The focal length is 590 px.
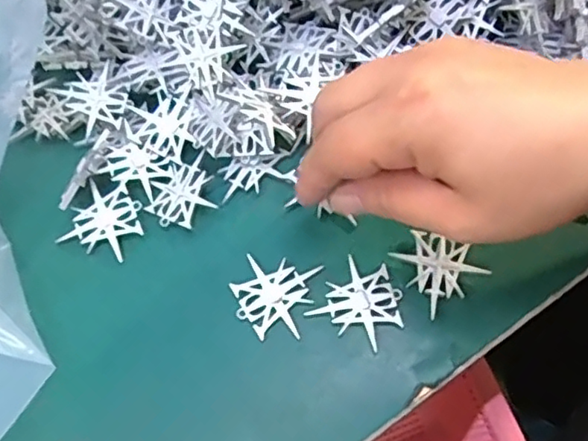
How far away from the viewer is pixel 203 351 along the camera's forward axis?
0.254 meters

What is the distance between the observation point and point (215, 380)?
249mm

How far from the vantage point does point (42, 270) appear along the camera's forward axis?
10.71 inches

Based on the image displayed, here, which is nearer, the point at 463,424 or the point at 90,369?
the point at 90,369

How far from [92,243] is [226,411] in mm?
100

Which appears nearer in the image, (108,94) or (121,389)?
(121,389)

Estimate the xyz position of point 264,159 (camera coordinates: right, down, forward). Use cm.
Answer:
(-1.4, -3.0, 28.9)

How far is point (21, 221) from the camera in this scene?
11.15 inches

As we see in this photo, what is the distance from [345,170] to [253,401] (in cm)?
10.5

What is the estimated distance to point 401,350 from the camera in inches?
9.79

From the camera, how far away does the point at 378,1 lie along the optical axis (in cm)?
31.5

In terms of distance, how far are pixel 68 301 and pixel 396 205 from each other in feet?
0.499

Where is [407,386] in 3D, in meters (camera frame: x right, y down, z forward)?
(0.047, 0.069, 0.244)

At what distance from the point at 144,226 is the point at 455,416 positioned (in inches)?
9.60

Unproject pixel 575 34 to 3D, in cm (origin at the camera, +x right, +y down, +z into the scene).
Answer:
(13.9, -9.2, 29.3)

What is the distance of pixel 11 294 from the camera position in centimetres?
26.4

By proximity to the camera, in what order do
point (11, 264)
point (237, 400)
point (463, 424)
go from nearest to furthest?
point (237, 400) < point (11, 264) < point (463, 424)

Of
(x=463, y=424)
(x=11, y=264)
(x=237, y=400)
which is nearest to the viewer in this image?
(x=237, y=400)

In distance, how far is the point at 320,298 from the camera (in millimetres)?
259

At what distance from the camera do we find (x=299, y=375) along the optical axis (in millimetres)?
249

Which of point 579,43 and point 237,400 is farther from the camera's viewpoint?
point 579,43

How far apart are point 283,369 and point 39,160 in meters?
0.160

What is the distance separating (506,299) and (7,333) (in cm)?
21.4
